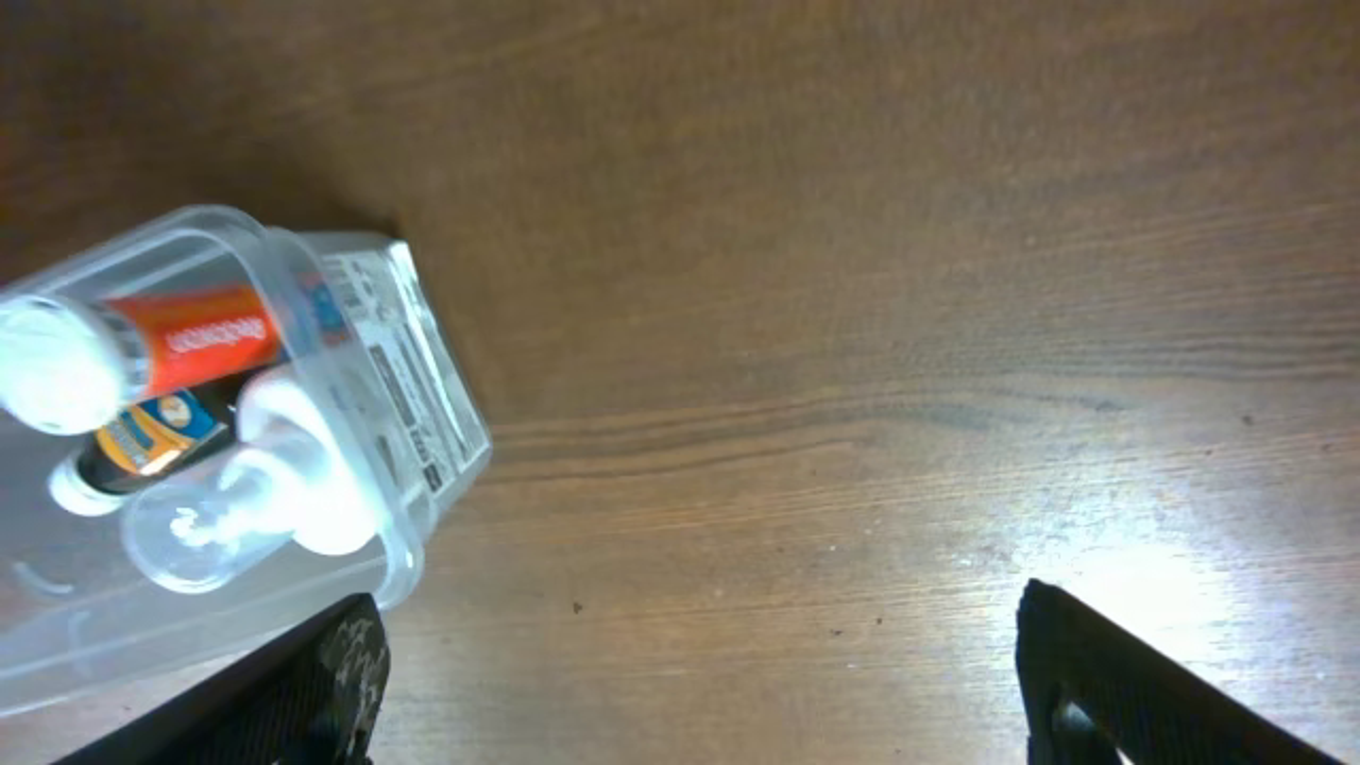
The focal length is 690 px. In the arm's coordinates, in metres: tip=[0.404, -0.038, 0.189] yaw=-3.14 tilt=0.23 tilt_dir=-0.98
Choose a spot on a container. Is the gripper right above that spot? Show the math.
Container: pixel (100, 627)
Going straight down, the gripper lands at: (736, 352)
Error right in the image ≈ -0.341 m
Error up in the image ≈ -0.165 m
Image right, in the arm's axes = (cos(yaw), sin(yaw)) = (cos(-3.14), sin(-3.14)) = (-1.000, -0.002)
Image up, in the arm's axes = (-sin(yaw), cos(yaw)) = (0.002, -1.000)
Move = error right × image right + error up × image up = -0.341 × (-1.000, -0.002) + (-0.165) × (0.002, -1.000) = (0.341, 0.166) m
Target = tip + move = (0.404, -0.038) + (0.341, 0.166) = (0.745, 0.128) m
Distance to move = √(0.341² + 0.166²) = 0.379 m
Lined up (within 0.02 m)? 0.379 ≥ 0.02, so no
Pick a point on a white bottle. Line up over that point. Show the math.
White bottle: pixel (270, 491)
Going straight down, the gripper lands at: (736, 352)
Error right in the image ≈ -0.122 m
Error up in the image ≈ -0.019 m
Image right, in the arm's axes = (cos(yaw), sin(yaw)) = (cos(-3.14), sin(-3.14)) = (-1.000, -0.002)
Image up, in the arm's axes = (-sin(yaw), cos(yaw)) = (0.002, -1.000)
Move = error right × image right + error up × image up = -0.122 × (-1.000, -0.002) + (-0.019) × (0.002, -1.000) = (0.122, 0.019) m
Target = tip + move = (0.404, -0.038) + (0.122, 0.019) = (0.526, -0.019) m
Distance to move = √(0.122² + 0.019²) = 0.123 m
Lined up before moving (within 0.02 m)? 0.123 ≥ 0.02, so no
